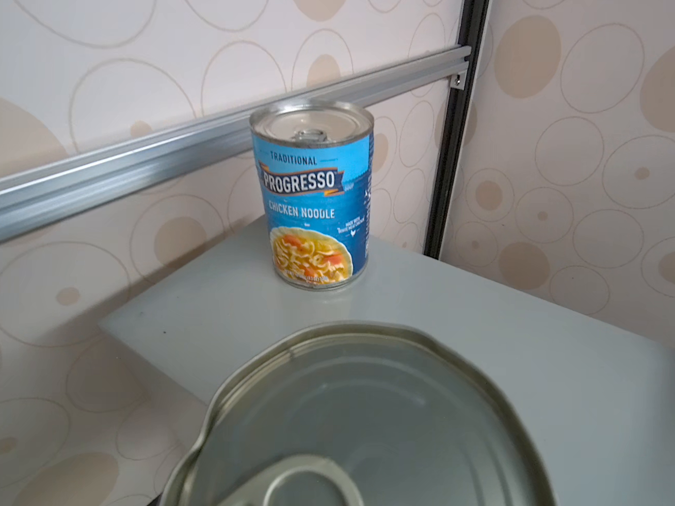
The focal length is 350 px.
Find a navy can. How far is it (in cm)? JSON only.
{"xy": [312, 139], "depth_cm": 21.3}
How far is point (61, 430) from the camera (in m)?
0.378
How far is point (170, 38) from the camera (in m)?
0.292
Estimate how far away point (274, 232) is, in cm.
26.1
